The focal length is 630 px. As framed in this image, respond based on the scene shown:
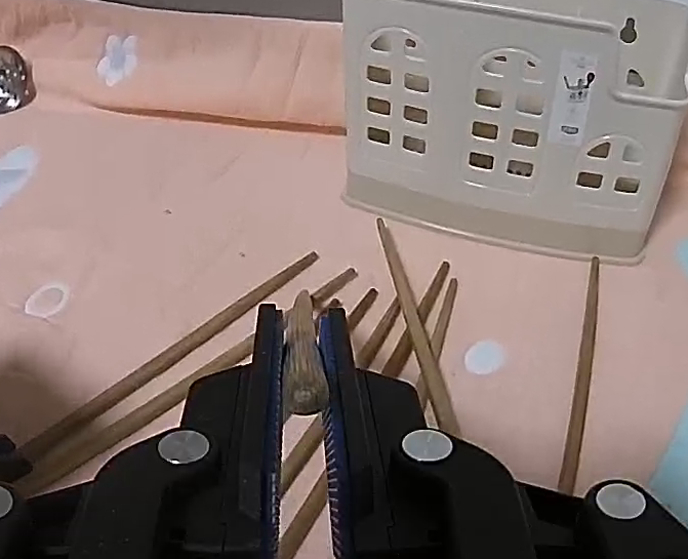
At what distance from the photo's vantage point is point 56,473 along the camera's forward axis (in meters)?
0.25

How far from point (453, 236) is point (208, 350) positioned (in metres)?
0.16

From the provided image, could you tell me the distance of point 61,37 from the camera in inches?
19.27

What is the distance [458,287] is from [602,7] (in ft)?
0.58

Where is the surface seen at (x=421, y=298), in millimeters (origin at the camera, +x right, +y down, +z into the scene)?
(41, 11, 335)

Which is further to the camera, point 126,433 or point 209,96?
point 209,96

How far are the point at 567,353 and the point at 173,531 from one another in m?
0.27

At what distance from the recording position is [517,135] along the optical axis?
1.047 feet

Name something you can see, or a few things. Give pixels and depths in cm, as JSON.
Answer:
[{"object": "perforated metal ladle", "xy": [3, 86], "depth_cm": 49.0}, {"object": "peach printed towel", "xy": [193, 189], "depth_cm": 40.9}, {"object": "cream plastic utensil holder", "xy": [511, 107], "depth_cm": 30.9}]

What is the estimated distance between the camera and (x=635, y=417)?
0.903ft

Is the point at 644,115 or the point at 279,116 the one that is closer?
the point at 644,115

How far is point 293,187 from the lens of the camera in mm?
409

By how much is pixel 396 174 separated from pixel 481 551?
31.4cm

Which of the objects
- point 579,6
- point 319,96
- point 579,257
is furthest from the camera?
point 319,96

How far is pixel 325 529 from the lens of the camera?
24.0cm

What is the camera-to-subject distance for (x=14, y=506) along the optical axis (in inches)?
2.77

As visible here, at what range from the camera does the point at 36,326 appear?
0.31 m

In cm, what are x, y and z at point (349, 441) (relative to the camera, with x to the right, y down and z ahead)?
(0.1, 2.4, 9.0)
